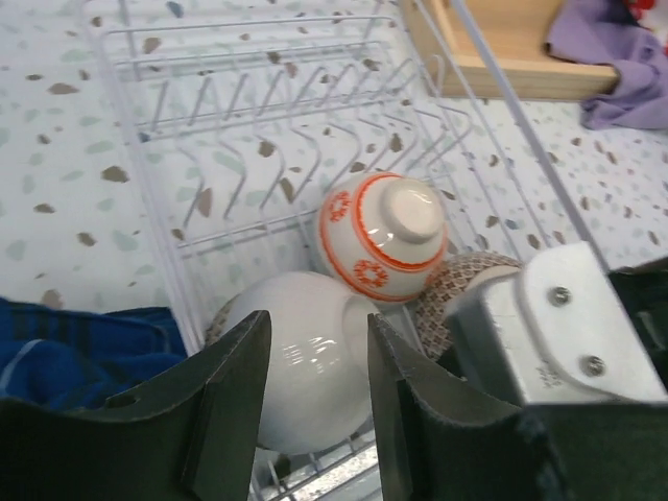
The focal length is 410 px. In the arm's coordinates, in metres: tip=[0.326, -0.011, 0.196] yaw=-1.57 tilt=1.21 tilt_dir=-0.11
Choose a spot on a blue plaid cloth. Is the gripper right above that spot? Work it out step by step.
Blue plaid cloth: pixel (66, 360)
Going straight down, the gripper lands at: (281, 348)
Error right in the image: about -0.099 m
Error up in the image: about -0.011 m
Image right, in the arm's axes = (cos(yaw), sin(yaw)) = (cos(-1.57), sin(-1.57)) = (0.001, -1.000)
Image up, in the arm's axes = (-sin(yaw), cos(yaw)) = (1.000, 0.001)
Move = error right * image right + error up * image up = -0.099 * (0.001, -1.000) + (-0.011) * (1.000, 0.001) = (-0.011, 0.099) m
Target = tip + move = (0.326, -0.011) + (-0.011, 0.099) = (0.315, 0.088) m
Distance to move = sqrt((-0.011)^2 + 0.099^2) = 0.100 m
Lined up (within 0.02 m)? 0.100 >= 0.02, so no
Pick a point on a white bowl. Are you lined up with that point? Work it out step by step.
White bowl: pixel (316, 404)
Going straight down, the gripper lands at: (281, 348)
Error right in the image: about 0.021 m
Error up in the image: about -0.029 m
Image right, in the arm's axes = (cos(yaw), sin(yaw)) = (cos(-1.57), sin(-1.57)) = (0.001, -1.000)
Image up, in the arm's axes = (-sin(yaw), cos(yaw)) = (1.000, 0.001)
Move = error right * image right + error up * image up = 0.021 * (0.001, -1.000) + (-0.029) * (1.000, 0.001) = (-0.029, -0.021) m
Target = tip + move = (0.326, -0.011) + (-0.029, -0.021) = (0.297, -0.032) m
Distance to move = sqrt((-0.029)^2 + (-0.021)^2) = 0.036 m
Lined up (within 0.02 m)? 0.036 >= 0.02, so no
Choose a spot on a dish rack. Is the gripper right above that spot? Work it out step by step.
Dish rack: pixel (248, 114)
Going straight down, the gripper lands at: (281, 348)
Error right in the image: about -0.026 m
Error up in the image: about 0.231 m
Image right, in the arm's axes = (cos(yaw), sin(yaw)) = (cos(-1.57), sin(-1.57)) = (0.001, -1.000)
Image up, in the arm's axes = (-sin(yaw), cos(yaw)) = (1.000, 0.001)
Move = error right * image right + error up * image up = -0.026 * (0.001, -1.000) + 0.231 * (1.000, 0.001) = (0.231, 0.026) m
Target = tip + move = (0.326, -0.011) + (0.231, 0.026) = (0.557, 0.015) m
Distance to move = sqrt(0.231^2 + 0.026^2) = 0.232 m
Lined up (within 0.02 m)? 0.232 >= 0.02, so no
